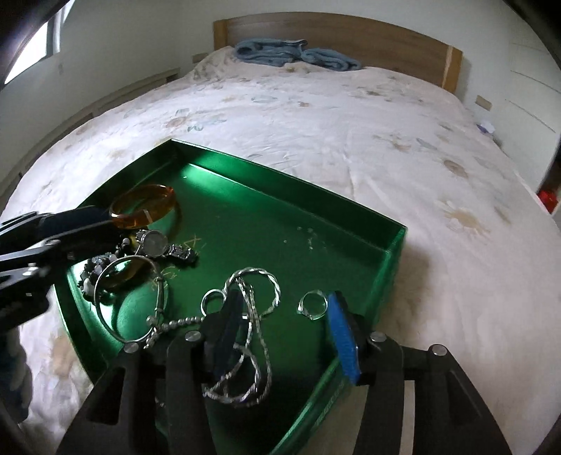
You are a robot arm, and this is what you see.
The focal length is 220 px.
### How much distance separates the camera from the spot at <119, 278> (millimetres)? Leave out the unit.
137

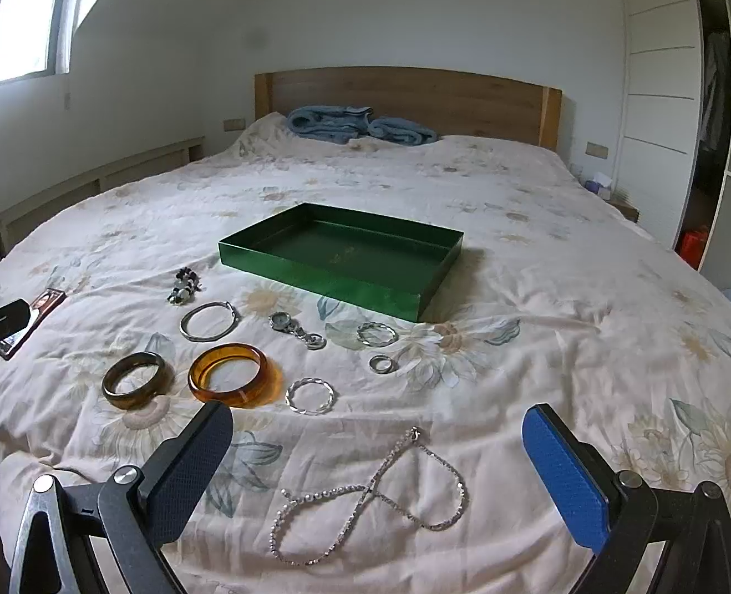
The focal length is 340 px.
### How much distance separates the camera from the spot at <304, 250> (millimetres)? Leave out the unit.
502

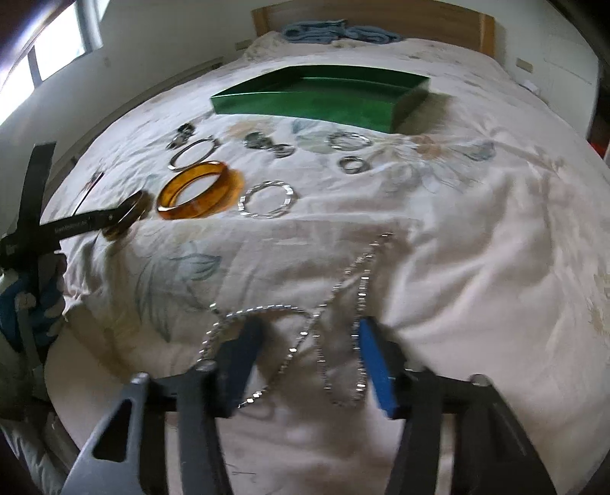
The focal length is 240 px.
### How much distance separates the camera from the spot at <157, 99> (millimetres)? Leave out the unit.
655

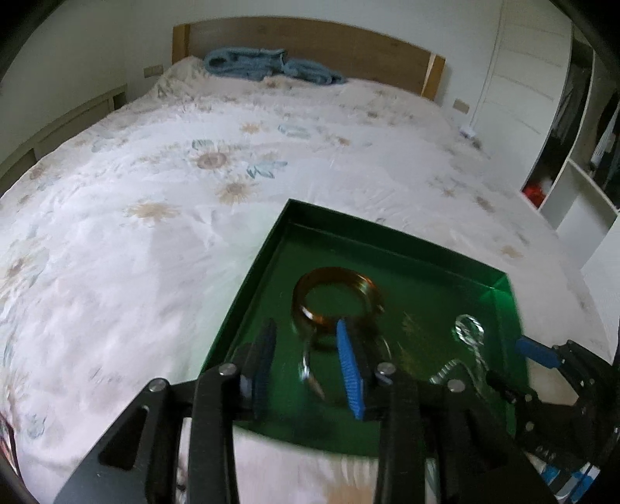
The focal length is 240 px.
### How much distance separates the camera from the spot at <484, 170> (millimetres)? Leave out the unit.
630

